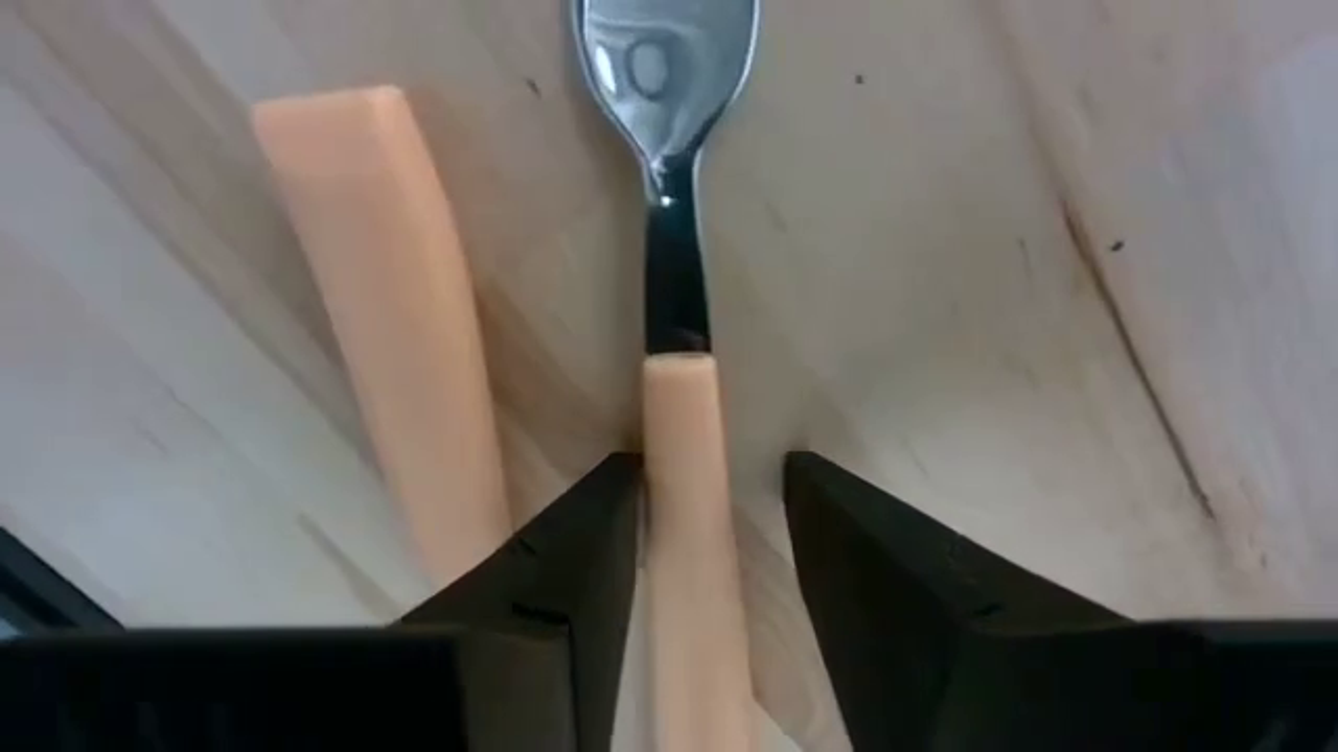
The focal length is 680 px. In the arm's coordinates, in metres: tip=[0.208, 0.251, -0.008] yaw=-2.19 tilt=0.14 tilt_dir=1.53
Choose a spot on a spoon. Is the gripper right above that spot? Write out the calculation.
Spoon: at (670, 209)
Where the gripper would land: (734, 489)
Offset right in the picture ≈ -0.009 m
Offset up in the picture ≈ 0.046 m
Picture right, in the arm's axes = (cos(yaw), sin(yaw)) = (cos(-2.19), sin(-2.19)) = (-0.580, -0.814)
Picture up, in the arm's axes = (-sin(yaw), cos(yaw)) = (0.814, -0.580)
Move = offset right × picture right + offset up × picture up = -0.009 × (-0.580, -0.814) + 0.046 × (0.814, -0.580) = (0.043, -0.019) m
New position = tip + move = (0.208, 0.251) + (0.043, -0.019) = (0.251, 0.232) m
Distance to move = √(0.043² + (-0.019)²) = 0.047 m
Lined up (within 0.02 m)? 0.047 ≥ 0.02, so no
